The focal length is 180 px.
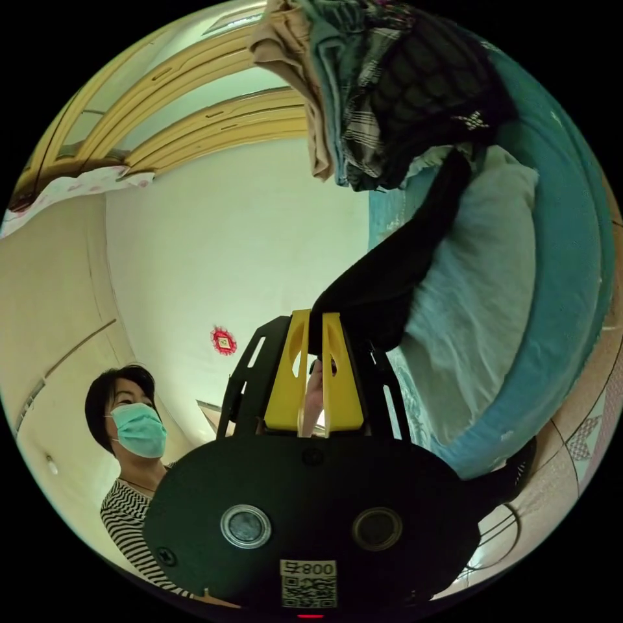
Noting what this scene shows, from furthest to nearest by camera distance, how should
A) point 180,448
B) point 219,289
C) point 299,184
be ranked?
1. point 180,448
2. point 219,289
3. point 299,184

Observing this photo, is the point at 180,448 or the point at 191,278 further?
the point at 180,448

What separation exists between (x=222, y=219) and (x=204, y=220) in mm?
158

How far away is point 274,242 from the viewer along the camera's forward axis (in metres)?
1.080

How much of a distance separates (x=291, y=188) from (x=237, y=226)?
1.367 ft

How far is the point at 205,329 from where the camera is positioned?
56.23 inches

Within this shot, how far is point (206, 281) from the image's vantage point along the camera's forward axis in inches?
48.27

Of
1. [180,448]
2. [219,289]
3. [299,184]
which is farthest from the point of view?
[180,448]

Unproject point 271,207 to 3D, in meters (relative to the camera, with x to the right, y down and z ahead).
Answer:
(-0.240, -0.676, 0.981)

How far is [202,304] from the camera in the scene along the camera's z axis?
1.315 m

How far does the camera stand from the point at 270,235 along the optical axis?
1063mm

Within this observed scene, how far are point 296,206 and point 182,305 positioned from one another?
123.2 centimetres

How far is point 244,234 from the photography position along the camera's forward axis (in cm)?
106.7

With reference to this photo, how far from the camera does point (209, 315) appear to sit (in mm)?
1356

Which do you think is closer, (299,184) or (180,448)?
(299,184)

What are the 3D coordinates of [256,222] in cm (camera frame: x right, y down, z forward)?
(-34.2, -59.8, 102.9)

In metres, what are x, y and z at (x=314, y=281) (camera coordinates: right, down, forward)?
(0.025, -0.235, 1.167)

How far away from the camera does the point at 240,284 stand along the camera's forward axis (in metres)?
1.224

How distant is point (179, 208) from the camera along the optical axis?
0.983 meters

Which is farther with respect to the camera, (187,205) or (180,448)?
(180,448)

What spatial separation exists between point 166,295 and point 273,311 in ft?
3.378

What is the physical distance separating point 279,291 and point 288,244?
0.328 metres

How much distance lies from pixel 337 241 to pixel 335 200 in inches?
9.79
